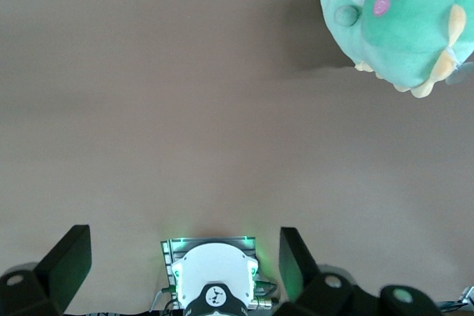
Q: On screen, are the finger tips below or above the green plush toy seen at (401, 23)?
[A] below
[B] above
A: A
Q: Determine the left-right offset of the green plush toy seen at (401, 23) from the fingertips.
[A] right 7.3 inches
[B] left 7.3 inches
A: A
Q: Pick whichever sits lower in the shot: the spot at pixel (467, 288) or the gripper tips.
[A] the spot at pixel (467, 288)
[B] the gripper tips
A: A
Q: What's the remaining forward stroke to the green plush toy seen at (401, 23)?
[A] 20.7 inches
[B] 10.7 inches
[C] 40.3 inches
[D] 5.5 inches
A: D
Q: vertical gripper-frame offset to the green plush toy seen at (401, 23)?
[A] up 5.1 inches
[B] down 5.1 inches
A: A
